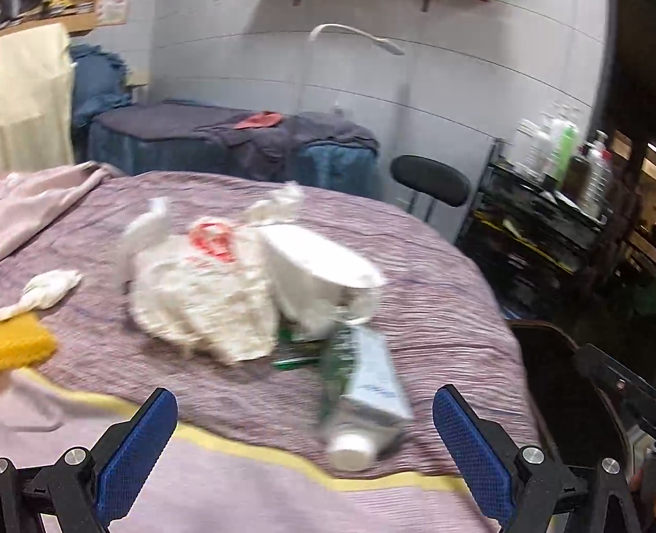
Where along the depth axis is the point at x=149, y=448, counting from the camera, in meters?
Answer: about 0.073 m
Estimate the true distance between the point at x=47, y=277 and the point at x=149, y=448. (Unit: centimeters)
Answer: about 31.0 cm
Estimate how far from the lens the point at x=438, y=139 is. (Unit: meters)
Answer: about 1.179 m
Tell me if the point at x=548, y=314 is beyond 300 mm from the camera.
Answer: yes
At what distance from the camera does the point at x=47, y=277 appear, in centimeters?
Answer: about 24.9 cm
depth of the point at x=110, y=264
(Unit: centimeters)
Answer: about 30.5 cm
